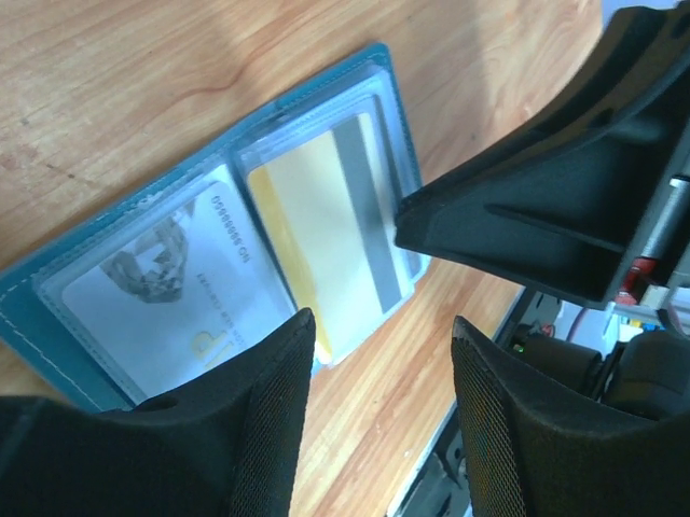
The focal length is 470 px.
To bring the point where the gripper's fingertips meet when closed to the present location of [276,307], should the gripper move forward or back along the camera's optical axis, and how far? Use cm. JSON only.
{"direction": "forward", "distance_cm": 2.1}

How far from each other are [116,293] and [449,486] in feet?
0.961

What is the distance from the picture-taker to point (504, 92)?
27.8cm

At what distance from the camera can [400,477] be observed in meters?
0.282

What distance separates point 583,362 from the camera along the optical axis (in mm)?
313

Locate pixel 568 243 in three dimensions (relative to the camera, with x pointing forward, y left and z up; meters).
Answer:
(0.166, -0.083, 0.005)

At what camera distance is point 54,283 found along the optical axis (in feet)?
0.383

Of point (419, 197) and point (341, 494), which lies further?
point (341, 494)

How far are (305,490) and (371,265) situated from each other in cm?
11.2

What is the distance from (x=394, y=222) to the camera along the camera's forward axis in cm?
19.6

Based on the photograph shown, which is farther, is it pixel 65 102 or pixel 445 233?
pixel 445 233

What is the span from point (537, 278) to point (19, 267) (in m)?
0.158

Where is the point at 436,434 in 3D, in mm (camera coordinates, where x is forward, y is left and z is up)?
(306, -61, -118)

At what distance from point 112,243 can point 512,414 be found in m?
0.106

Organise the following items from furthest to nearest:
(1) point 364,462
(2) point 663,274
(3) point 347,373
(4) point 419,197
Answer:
(1) point 364,462 > (3) point 347,373 > (4) point 419,197 > (2) point 663,274

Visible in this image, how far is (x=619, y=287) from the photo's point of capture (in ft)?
0.521

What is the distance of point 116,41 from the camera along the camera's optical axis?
12.3 centimetres

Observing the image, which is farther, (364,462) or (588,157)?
(364,462)

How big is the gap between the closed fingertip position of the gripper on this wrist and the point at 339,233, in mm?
43

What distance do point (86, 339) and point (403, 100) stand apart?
0.517 feet

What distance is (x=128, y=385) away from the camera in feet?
0.439

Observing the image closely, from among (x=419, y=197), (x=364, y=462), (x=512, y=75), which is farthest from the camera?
(x=512, y=75)

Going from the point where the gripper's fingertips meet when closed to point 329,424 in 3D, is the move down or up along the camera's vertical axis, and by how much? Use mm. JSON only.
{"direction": "down", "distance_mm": 58}

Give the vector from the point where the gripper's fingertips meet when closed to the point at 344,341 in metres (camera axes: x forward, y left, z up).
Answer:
(0.045, 0.012, -0.015)

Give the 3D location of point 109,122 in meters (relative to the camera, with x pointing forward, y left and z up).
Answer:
(0.126, 0.061, 0.036)

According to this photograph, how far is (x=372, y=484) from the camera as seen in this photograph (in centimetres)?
25.9

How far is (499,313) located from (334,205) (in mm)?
218
